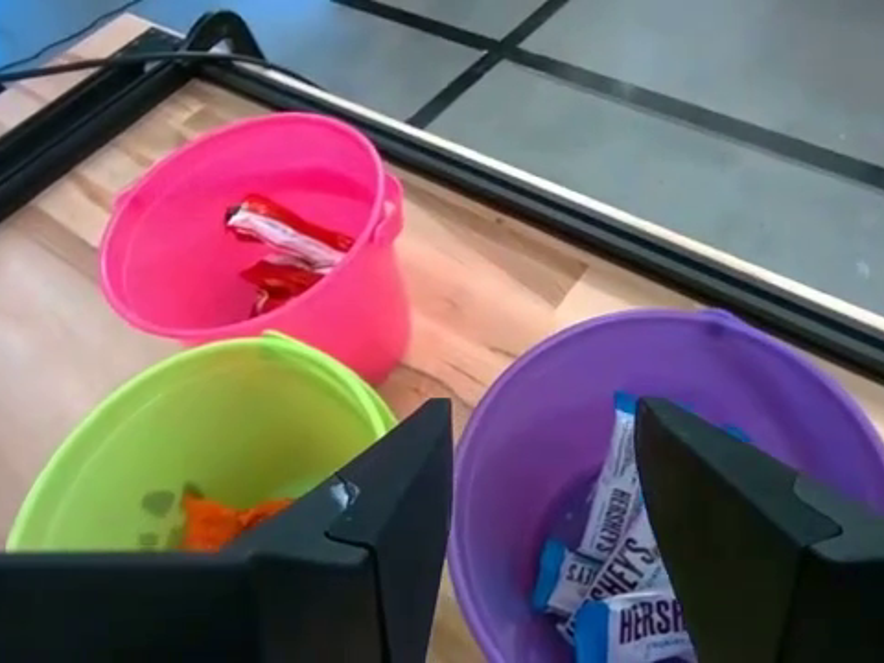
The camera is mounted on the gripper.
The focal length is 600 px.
(1) Should the jaws be shifted right to match up with the purple cup at (693, 358)?
Solution: Yes.
(2) is the gripper right of the green cup at (251, 415)
Solution: Yes.
(3) How deep is the purple cup at (693, 358) relative to the fingertips, in the gripper's pointing direction? Don't use digits.
Solution: Thirteen centimetres.
(4) what is distance of the green cup at (251, 415) to the camera
Don't use digits.
Solution: Twenty-eight centimetres.
